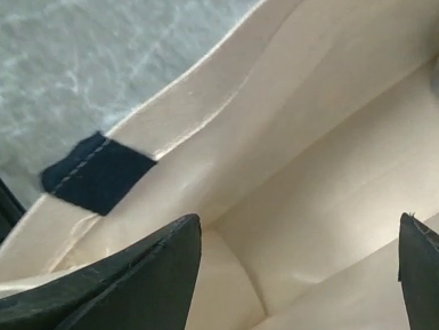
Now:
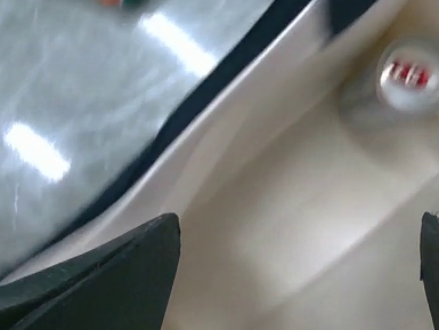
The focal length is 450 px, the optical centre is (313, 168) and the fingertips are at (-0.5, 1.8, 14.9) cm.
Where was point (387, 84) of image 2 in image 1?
out of view
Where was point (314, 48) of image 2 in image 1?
out of view
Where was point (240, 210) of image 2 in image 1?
[324, 170]
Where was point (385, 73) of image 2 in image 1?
out of view
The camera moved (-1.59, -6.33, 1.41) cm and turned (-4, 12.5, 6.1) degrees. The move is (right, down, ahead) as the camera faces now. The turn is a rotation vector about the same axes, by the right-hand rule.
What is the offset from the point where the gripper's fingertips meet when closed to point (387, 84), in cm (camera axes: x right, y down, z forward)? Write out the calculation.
Same point in image 1: out of view, so can't triangulate
Estimated depth ≈ 27.9 cm
Right of the camera = (x - centre x) · depth / focal length = (387 - 313) · 27.9 / 450 = 4.6 cm
Down from the camera = (y - centre y) · depth / focal length = (84 - 168) · 27.9 / 450 = -5.2 cm
From the fingertips = (right, down, depth) - fingertips = (4.6, -5.2, 27.9) - (-0.5, 1.8, 14.9) = (5.1, -7.0, 13.0) cm
Between the fingers? no
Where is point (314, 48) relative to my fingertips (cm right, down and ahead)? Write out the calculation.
Same point in image 1: out of view, so can't triangulate
Estimated depth ≈ 16.8 cm
Right of the camera = (x - centre x) · depth / focal length = (314 - 313) · 16.8 / 450 = 0.0 cm
Down from the camera = (y - centre y) · depth / focal length = (48 - 168) · 16.8 / 450 = -4.5 cm
From the fingertips = (right, down, depth) - fingertips = (0.0, -4.5, 16.8) - (-0.5, 1.8, 14.9) = (0.5, -6.3, 1.9) cm
Between the fingers? no
